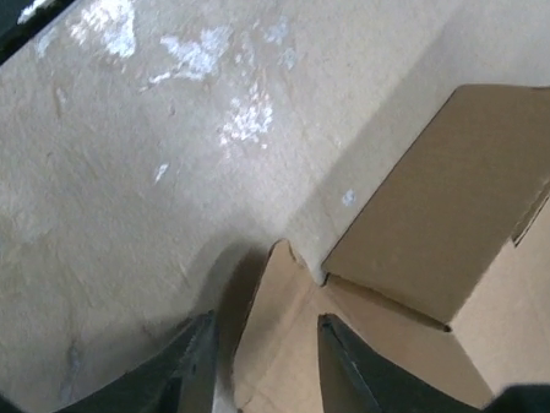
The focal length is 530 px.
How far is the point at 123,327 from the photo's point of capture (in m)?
0.139

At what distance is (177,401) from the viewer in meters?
0.081

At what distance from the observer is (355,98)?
0.566 ft

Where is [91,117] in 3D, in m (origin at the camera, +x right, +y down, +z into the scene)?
(-0.043, -0.021, 0.125)

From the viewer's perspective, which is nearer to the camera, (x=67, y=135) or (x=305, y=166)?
(x=67, y=135)

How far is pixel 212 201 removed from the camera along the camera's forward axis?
5.84 inches

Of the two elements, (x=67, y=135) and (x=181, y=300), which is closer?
(x=67, y=135)

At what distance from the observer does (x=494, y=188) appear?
0.159 meters

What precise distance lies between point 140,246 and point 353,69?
0.284 feet

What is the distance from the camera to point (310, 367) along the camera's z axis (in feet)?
0.580

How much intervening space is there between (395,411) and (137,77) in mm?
96

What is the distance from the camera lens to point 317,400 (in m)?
0.182

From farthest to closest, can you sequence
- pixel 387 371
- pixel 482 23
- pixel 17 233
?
pixel 482 23 → pixel 17 233 → pixel 387 371

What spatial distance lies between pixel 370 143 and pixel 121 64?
8.8 centimetres

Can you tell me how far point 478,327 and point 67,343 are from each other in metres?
0.109

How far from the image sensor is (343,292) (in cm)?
16.9

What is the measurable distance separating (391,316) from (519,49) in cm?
13.5

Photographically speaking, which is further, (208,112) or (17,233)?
(208,112)

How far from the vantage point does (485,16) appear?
204mm

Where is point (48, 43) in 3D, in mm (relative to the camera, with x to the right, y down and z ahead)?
(-50, -36, 117)

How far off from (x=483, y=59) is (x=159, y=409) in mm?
185

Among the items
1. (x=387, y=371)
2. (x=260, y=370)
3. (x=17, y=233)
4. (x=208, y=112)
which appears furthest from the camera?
(x=260, y=370)

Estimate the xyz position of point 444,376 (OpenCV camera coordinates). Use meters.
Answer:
(0.053, 0.053, 0.165)
